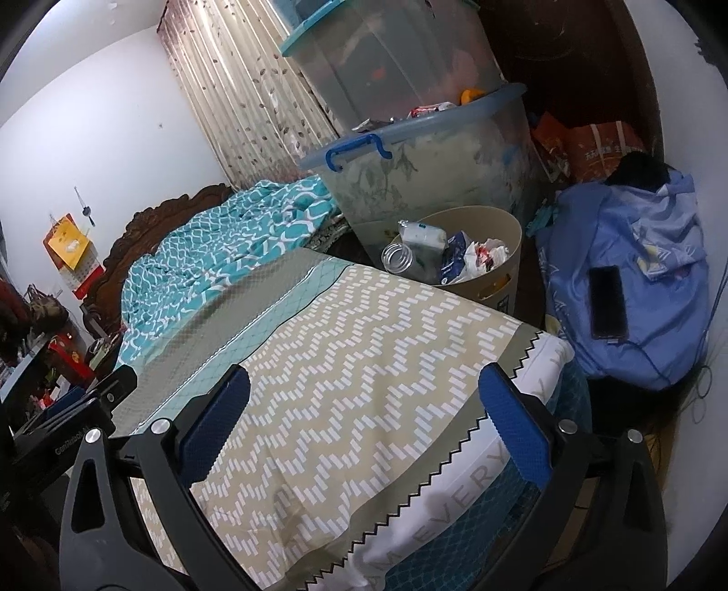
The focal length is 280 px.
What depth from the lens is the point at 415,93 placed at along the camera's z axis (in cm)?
41.8

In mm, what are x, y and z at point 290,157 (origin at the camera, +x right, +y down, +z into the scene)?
(-465, -863, 1602)

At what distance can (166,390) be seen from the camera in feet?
1.290

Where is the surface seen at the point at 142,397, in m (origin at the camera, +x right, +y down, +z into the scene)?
(-0.457, 0.214, 0.416)

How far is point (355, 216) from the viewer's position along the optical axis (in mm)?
666

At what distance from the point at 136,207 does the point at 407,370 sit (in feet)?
8.564

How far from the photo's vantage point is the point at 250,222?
136.8 cm

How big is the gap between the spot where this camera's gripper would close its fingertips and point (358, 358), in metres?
0.145

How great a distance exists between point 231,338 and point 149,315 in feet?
3.499

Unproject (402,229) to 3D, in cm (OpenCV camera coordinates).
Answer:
(5.5, -9.0, 39.0)

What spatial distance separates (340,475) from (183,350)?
480 millimetres

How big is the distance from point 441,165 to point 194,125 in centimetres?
264.4

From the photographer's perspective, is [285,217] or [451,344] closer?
[451,344]

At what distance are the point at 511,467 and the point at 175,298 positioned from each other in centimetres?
124.6

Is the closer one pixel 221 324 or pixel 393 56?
pixel 393 56

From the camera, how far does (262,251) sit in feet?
2.611

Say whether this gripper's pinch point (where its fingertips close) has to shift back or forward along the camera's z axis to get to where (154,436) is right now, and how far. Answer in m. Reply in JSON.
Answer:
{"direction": "back", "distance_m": 0.072}

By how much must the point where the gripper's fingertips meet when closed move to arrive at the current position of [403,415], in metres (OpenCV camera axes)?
(0.029, 0.058, 0.073)

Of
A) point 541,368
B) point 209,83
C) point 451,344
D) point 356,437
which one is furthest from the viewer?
point 209,83

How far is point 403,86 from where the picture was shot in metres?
0.418

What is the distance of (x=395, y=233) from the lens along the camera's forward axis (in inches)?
24.27

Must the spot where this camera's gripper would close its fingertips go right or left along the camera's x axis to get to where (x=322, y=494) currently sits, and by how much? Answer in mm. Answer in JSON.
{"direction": "left", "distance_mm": 32}

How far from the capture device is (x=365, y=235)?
2.316ft

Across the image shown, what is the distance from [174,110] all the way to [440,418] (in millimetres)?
2992

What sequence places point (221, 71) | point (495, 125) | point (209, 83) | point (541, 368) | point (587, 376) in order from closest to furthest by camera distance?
1. point (541, 368)
2. point (587, 376)
3. point (495, 125)
4. point (221, 71)
5. point (209, 83)

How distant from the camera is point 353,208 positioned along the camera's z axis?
64.6 centimetres

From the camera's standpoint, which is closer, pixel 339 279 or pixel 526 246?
pixel 339 279
